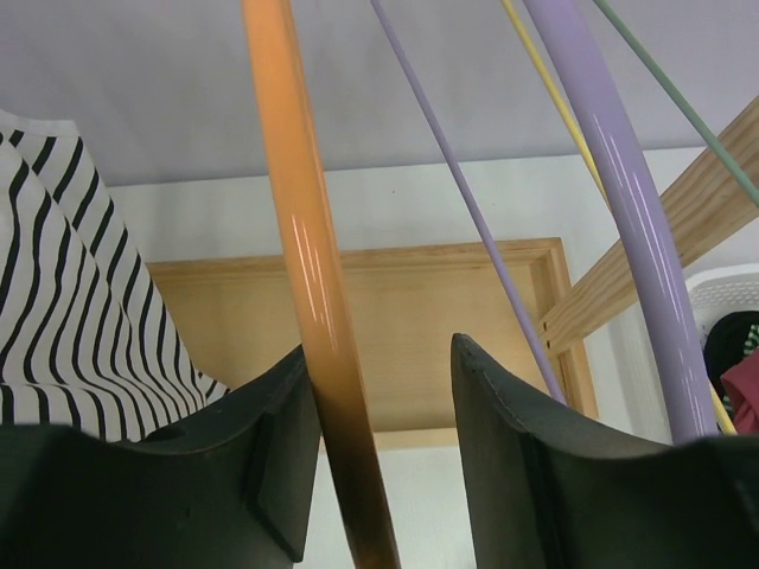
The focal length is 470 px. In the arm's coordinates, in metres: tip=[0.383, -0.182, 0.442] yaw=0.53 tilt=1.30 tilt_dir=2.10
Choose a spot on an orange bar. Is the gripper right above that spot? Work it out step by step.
Orange bar: at (297, 174)
Where the gripper would land: (392, 453)
Gap right in the image ≈ -0.021 m
Gap up in the image ≈ 0.024 m
Image right, in the arm's axes = (cos(yaw), sin(yaw)) = (cos(0.53), sin(0.53)) = (0.863, 0.506)
Image up, in the arm's axes = (-sin(yaw), cos(yaw)) = (-0.506, 0.863)
Move = gap right × image right + gap up × image up = -0.021 × (0.863, 0.506) + 0.024 × (-0.506, 0.863) = (-0.030, 0.010) m
Goal = tip + move = (0.383, -0.182) + (-0.030, 0.010) = (0.353, -0.172) m
Distance to move = √((-0.030)² + 0.010²) = 0.032 m
Lined up (within 0.02 m)? 0.032 ≥ 0.02, so no
